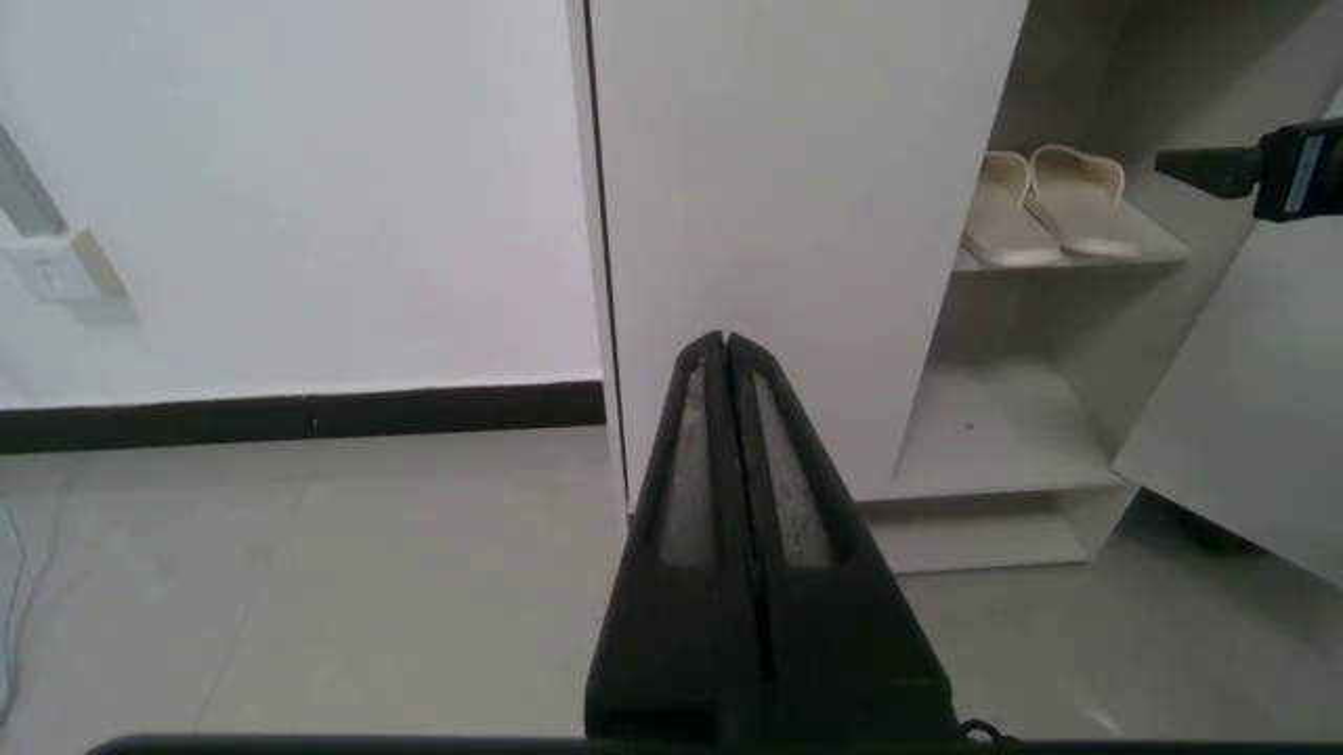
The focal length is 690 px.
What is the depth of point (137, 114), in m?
0.484
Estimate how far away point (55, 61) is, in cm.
46.1
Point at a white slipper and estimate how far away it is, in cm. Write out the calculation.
Position in the image: (1075, 196)
Endpoints: (1027, 197), (1119, 203)
Span in the image = √((1119 - 1027)² + (203 - 197)²) = 92 px
Physical span ≈ 6.4 cm
Distance from the camera = focal length · physical span / span in the image = 690 · 6.4 / 92 = 48.0 cm
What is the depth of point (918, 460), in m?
0.517
